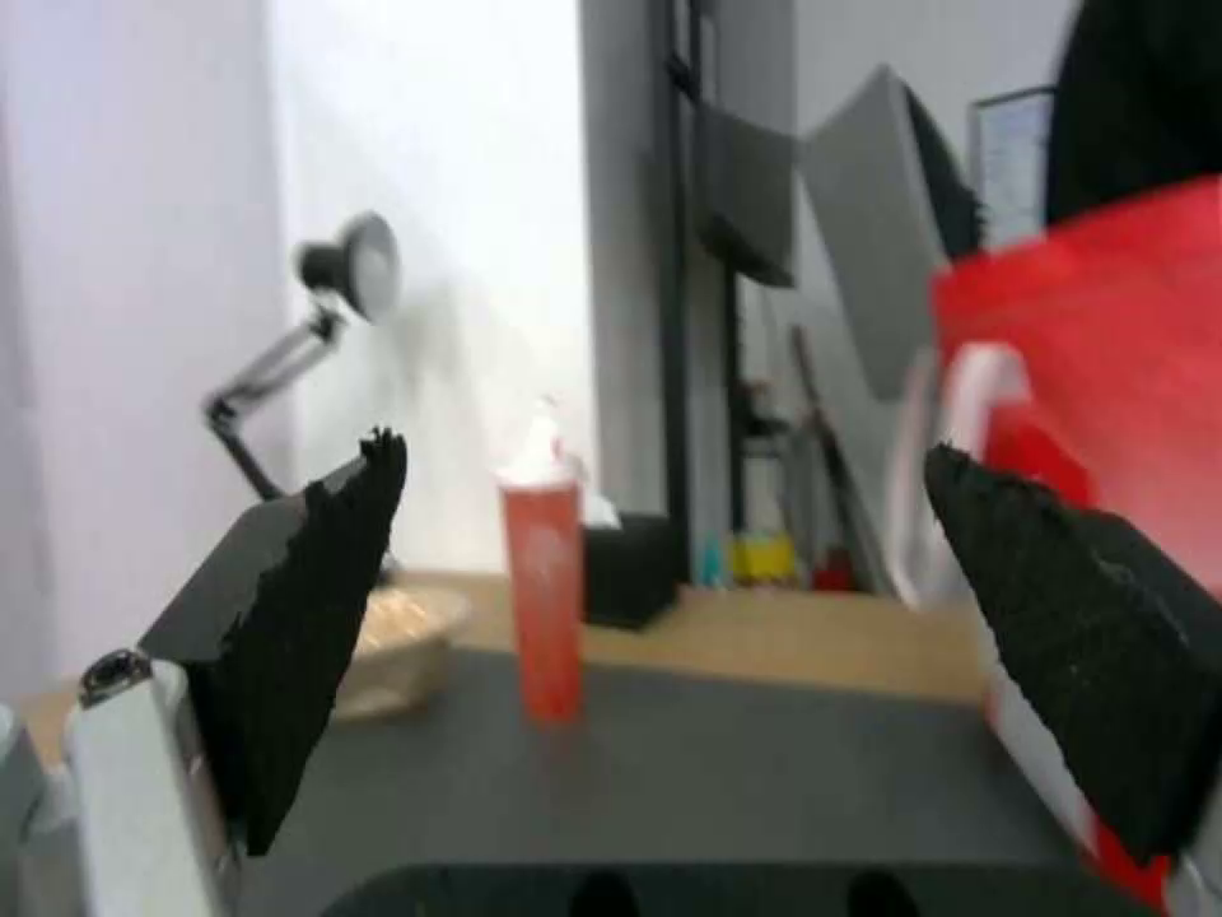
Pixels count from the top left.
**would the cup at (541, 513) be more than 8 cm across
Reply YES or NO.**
NO

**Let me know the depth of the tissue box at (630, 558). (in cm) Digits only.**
78.4

